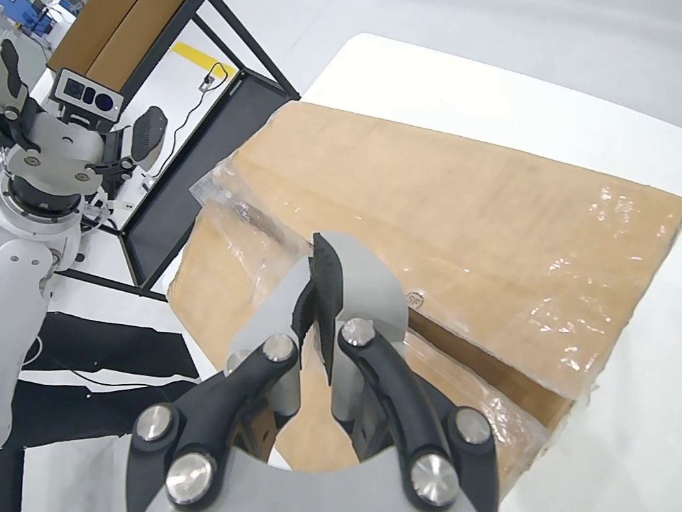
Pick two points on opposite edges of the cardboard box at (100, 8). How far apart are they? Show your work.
Physical size ~ 6.8 cm
Edges: (89, 0), (120, 22)
Size in the image = sqrt((120 - 89)**2 + (22 - 0)**2) = 38 px
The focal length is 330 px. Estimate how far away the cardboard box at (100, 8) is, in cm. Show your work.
Distance from the camera = focal length * physical size / size in the image = 330 * 6.8 / 38 = 59.1 cm
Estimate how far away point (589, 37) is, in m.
0.960
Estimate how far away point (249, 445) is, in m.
0.072
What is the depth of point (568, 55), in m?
0.972
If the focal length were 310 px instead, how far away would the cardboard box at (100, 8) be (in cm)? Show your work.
Distance from the camera = focal length * physical size / size in the image = 310 * 6.8 / 38 = 55.5 cm
